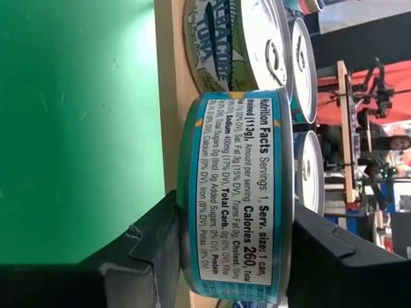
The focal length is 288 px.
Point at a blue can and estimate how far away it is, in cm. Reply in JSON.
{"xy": [235, 194], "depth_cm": 8.1}
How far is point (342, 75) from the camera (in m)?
2.519
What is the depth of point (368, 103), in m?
3.013
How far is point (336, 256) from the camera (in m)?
0.060
